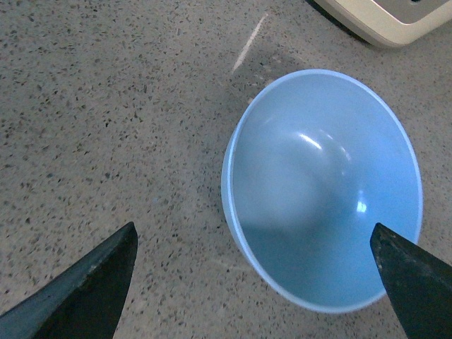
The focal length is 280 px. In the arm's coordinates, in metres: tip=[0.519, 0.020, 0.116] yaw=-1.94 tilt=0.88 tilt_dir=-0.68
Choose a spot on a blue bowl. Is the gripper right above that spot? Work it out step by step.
Blue bowl: at (320, 166)
Spot straight below the gripper: (188, 244)
Offset right in the image ~ 0.097 m
Offset up in the image ~ 0.061 m
Image right, in the arm's axes = (cos(yaw), sin(yaw)) = (cos(-1.94), sin(-1.94)) = (-0.361, -0.933)
Image up, in the arm's axes = (-sin(yaw), cos(yaw)) = (0.933, -0.361)
Move = offset right * image right + offset up * image up = 0.097 * (-0.361, -0.933) + 0.061 * (0.933, -0.361) = (0.022, -0.113) m
Target = tip + move = (0.519, 0.020) + (0.022, -0.113) = (0.541, -0.093) m
Distance to move = sqrt(0.022**2 + (-0.113)**2) = 0.115 m
Lined up (within 0.02 m)? 0.115 >= 0.02, so no
